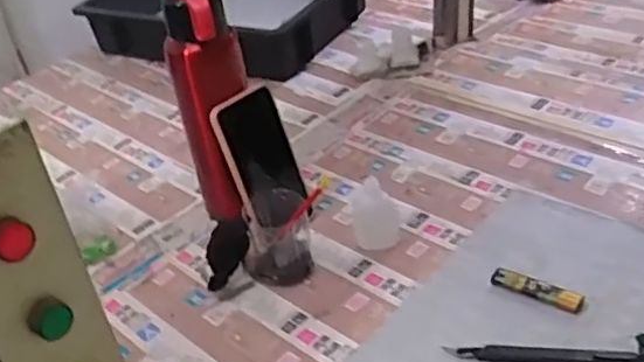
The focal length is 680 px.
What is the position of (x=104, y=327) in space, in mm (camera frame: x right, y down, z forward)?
(-168, 113, 512)

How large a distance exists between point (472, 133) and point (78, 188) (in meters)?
0.501

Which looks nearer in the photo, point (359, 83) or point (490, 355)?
point (490, 355)

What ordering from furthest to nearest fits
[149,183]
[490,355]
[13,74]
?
[13,74] > [149,183] > [490,355]

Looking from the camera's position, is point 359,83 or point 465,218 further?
point 359,83

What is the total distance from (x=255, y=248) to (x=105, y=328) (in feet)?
0.761

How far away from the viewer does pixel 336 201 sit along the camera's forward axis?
2.561ft

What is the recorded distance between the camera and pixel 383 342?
606 mm

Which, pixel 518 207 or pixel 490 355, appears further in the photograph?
pixel 518 207

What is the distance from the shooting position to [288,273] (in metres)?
0.676

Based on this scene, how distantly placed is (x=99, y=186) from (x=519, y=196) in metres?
0.510

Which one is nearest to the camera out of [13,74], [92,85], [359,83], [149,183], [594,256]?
[594,256]

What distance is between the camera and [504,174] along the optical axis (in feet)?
2.574

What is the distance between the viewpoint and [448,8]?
1018mm

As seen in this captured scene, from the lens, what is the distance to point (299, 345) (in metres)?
0.614

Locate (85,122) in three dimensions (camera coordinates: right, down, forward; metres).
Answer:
(-0.355, -0.089, 1.012)

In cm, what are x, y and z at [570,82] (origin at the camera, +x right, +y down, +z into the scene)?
(32.0, -12.7, 92.0)

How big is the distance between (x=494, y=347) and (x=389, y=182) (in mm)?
269

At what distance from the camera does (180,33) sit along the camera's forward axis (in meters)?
0.653

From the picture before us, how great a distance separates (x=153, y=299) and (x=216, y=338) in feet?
0.308

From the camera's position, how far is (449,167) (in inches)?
31.97

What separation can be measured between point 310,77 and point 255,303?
0.465 m

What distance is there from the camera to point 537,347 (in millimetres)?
573
